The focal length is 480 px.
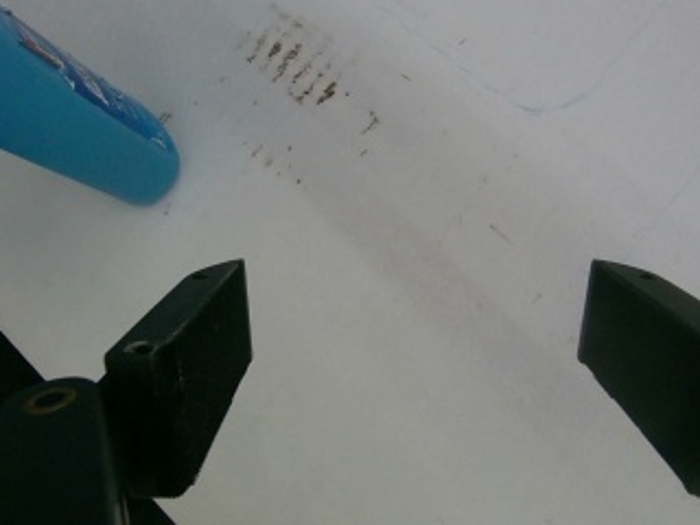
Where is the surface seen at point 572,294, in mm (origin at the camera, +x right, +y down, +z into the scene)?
(117, 17, 244)

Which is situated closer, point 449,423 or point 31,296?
point 449,423

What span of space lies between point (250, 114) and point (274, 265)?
0.094 m

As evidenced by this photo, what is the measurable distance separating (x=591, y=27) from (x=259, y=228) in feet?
0.728

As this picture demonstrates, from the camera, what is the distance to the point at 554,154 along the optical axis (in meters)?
0.256

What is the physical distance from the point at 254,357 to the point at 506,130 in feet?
0.621

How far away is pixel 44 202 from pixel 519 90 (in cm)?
29.4

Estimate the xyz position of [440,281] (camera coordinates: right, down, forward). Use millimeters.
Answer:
(49, 10, 256)

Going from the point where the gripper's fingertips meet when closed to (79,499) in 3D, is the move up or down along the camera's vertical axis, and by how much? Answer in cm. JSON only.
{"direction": "down", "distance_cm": 1.8}

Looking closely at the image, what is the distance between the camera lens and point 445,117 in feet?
0.882

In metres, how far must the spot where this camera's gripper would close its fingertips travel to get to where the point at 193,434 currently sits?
0.057

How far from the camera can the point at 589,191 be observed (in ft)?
0.821

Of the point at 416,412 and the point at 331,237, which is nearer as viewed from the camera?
the point at 416,412

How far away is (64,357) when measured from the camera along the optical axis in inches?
11.27

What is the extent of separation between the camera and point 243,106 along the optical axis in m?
0.290

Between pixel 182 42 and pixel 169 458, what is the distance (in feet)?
0.973

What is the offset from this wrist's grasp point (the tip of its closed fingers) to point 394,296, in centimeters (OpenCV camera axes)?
(1.1, 1.2, 14.7)

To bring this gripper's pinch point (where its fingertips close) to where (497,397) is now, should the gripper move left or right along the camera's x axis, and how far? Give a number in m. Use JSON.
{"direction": "right", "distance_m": 0.063}

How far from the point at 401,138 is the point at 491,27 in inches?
3.33

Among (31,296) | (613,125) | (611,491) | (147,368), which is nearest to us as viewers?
(147,368)

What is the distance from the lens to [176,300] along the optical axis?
0.083 meters

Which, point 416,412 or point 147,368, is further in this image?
point 416,412

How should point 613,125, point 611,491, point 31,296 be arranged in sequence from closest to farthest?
point 611,491
point 613,125
point 31,296

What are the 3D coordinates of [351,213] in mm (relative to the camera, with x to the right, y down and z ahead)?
(1, -28, 270)

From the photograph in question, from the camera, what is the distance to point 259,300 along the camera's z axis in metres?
0.271

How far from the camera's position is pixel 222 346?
0.087m

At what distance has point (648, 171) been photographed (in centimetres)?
24.7
